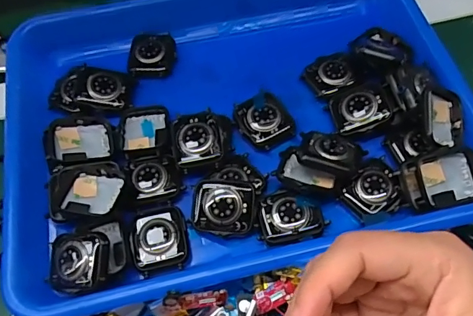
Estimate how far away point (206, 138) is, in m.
0.305
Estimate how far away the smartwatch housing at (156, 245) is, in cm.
28.9
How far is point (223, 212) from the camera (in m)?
0.287
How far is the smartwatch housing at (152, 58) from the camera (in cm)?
36.0
